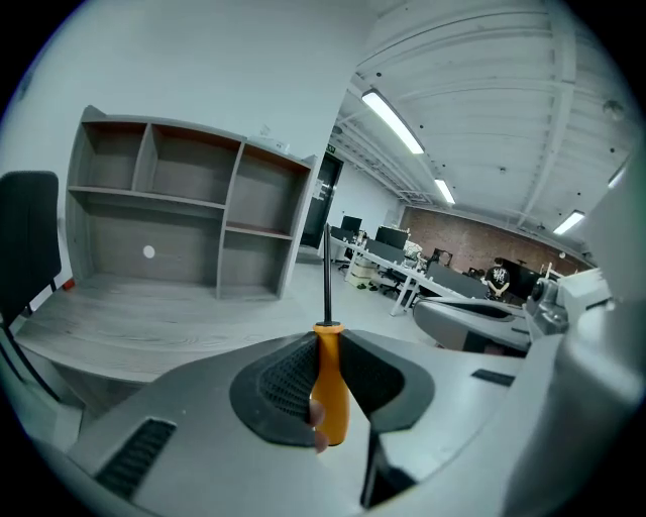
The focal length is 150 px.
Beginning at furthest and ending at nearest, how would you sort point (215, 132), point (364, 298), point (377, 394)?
point (364, 298)
point (215, 132)
point (377, 394)

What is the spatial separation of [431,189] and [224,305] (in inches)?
191.22

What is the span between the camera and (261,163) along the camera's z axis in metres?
0.517

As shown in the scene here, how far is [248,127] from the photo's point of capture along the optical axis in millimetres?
435

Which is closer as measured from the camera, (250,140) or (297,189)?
(250,140)

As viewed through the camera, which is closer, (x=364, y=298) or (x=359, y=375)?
(x=359, y=375)

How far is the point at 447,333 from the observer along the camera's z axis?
0.310ft

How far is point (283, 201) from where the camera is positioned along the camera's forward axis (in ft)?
2.034

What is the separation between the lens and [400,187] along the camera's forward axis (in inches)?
162.74

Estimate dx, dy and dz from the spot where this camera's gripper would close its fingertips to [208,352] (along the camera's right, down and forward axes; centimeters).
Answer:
(-29.8, 18.8, 17.9)

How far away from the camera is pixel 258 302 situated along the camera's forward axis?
22.45 inches

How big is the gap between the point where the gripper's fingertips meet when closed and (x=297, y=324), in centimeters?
46.0

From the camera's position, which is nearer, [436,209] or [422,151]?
[422,151]

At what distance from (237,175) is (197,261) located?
375 mm

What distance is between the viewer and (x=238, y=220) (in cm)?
55.1

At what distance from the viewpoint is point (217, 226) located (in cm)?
51.3

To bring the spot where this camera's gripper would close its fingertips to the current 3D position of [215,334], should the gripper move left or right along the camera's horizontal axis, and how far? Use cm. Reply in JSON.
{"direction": "left", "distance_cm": 31.6}

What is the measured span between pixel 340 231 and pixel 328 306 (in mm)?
3407

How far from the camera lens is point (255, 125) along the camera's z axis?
0.444 metres

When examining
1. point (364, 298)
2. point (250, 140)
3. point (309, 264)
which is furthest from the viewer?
point (309, 264)

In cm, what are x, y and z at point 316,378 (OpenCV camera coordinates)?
(-0.6, 9.0, 9.5)

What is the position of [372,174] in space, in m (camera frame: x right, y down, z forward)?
(1.289, -2.202, 3.678)

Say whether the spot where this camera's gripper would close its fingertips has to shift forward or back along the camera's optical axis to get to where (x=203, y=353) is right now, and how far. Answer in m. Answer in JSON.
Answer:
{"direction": "forward", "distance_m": 0.169}

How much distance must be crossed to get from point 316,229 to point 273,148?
351.8 centimetres

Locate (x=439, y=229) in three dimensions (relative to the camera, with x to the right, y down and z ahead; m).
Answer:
(3.545, -0.831, 4.020)

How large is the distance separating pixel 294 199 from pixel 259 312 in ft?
1.526

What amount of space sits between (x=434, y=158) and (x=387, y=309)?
2948 millimetres
